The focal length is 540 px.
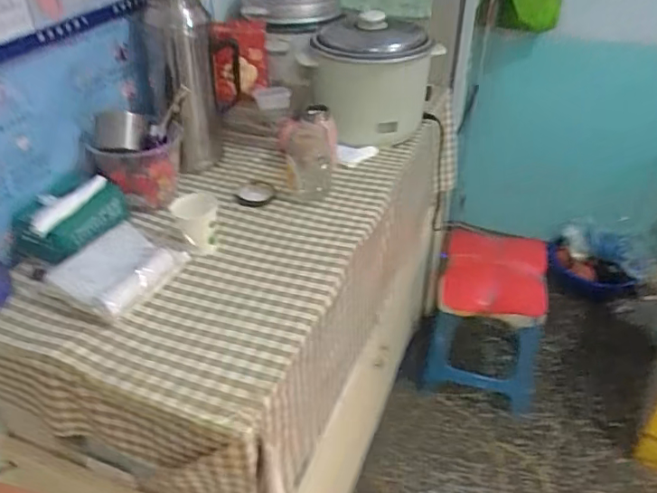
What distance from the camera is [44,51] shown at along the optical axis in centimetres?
88.3

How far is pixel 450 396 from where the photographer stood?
1.721 m

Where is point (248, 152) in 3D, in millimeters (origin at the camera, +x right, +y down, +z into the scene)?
(-177, -207, 1195)

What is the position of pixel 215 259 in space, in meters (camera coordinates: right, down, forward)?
(-0.185, 0.021, 0.887)

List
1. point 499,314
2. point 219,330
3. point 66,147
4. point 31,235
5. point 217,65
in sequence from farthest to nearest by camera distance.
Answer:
1. point 499,314
2. point 217,65
3. point 66,147
4. point 31,235
5. point 219,330

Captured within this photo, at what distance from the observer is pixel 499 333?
1874 mm

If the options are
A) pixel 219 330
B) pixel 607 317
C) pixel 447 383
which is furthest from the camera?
pixel 607 317

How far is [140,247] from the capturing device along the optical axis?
857mm

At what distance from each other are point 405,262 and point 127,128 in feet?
2.200

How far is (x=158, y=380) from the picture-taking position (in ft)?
2.201

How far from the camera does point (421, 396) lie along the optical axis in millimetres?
1721

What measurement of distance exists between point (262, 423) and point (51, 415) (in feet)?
1.106

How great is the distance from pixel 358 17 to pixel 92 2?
0.534m

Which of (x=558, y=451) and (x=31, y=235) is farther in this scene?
(x=558, y=451)

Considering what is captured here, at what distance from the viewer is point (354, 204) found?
988mm

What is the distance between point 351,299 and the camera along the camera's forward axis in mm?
930

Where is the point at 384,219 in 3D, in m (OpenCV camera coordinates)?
(0.104, -0.051, 1.016)

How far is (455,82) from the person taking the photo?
52.75 inches

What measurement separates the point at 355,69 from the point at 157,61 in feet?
1.287

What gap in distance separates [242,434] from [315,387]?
0.730ft

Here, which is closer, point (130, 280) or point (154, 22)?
point (130, 280)

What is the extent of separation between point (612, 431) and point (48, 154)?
1.666 m

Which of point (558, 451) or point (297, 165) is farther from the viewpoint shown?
point (558, 451)
